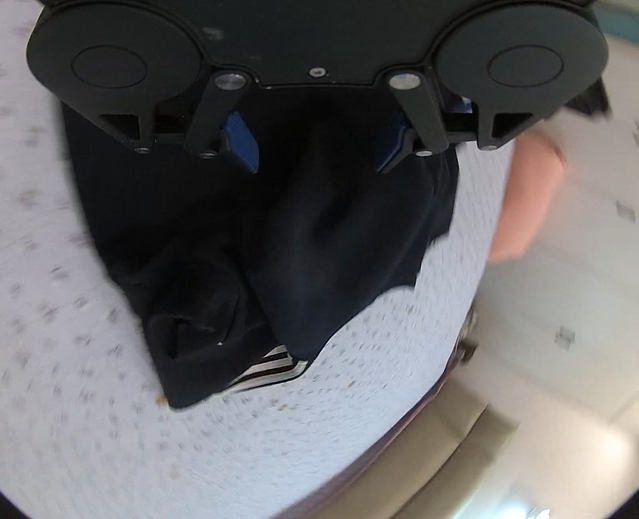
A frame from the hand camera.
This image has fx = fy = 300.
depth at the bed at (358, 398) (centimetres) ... 63.7
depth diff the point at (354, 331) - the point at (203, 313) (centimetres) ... 27.4
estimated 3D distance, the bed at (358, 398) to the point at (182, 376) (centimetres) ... 51.6
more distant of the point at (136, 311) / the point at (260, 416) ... point at (260, 416)
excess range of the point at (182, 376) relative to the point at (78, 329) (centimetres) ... 6.9
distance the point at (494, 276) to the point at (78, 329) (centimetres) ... 188.5
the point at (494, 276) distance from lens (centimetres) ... 155.3
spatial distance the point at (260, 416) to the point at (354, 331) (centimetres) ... 20.6
